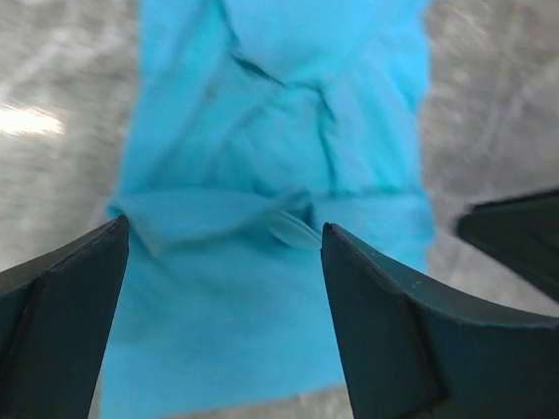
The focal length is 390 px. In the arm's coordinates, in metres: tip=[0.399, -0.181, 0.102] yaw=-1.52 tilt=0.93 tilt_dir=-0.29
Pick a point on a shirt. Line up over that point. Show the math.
Shirt: pixel (271, 140)
Going straight down, the gripper lands at: (188, 216)
Gap right in the image ≈ 0.066 m
Gap up in the image ≈ 0.044 m
Image right, in the arm's axes = (cos(yaw), sin(yaw)) = (cos(-1.52), sin(-1.52)) = (0.051, -0.999)
Image up, in the arm's axes = (-sin(yaw), cos(yaw)) = (0.999, 0.051)
Move = gap right × image right + gap up × image up = 0.066 × (0.051, -0.999) + 0.044 × (0.999, 0.051) = (0.047, -0.064) m
Target = tip + move = (0.399, -0.181) + (0.047, -0.064) = (0.446, -0.245) m
Length of the move = √(0.047² + (-0.064)²) = 0.079 m
Lined up to begin with (within 0.02 m)? 0.079 ≥ 0.02, so no
